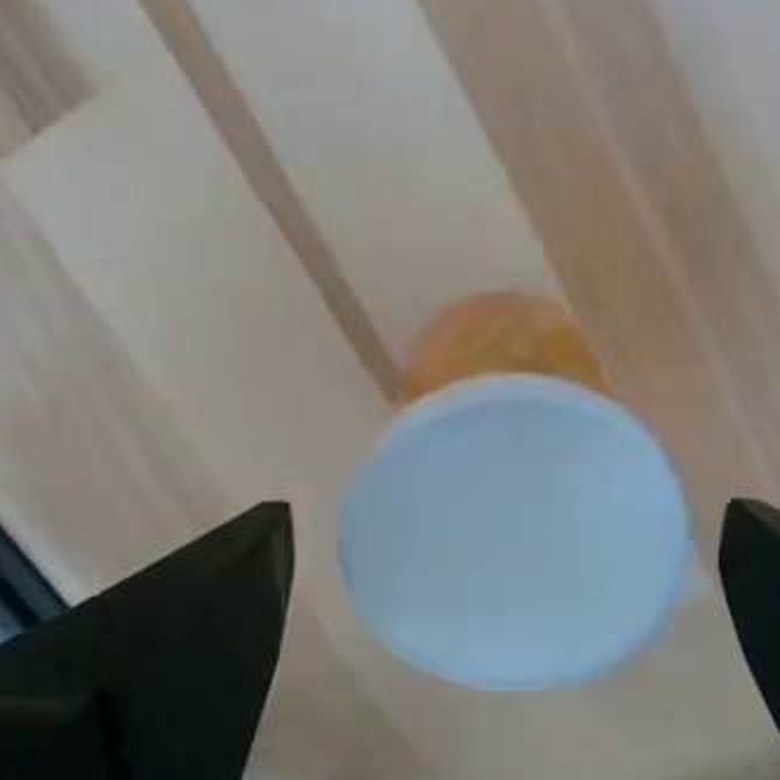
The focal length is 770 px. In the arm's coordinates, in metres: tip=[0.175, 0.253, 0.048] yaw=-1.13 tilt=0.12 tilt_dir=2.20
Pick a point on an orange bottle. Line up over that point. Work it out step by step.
Orange bottle: pixel (508, 529)
Where the gripper would land: (512, 533)
Offset right in the image ~ 0.000 m
Offset up in the image ~ 0.007 m
Image right, in the arm's axes = (cos(yaw), sin(yaw)) = (cos(-1.13), sin(-1.13)) = (0.427, -0.904)
Image up, in the arm's axes = (-sin(yaw), cos(yaw)) = (0.904, 0.427)
Move = offset right * image right + offset up * image up = 0.000 * (0.427, -0.904) + 0.007 * (0.904, 0.427) = (0.006, 0.003) m
New position = tip + move = (0.175, 0.253) + (0.006, 0.003) = (0.181, 0.256) m
Distance to move = sqrt(0.006**2 + 0.003**2) = 0.007 m
Lined up before moving (within 0.02 m)? 0.007 < 0.02, so yes
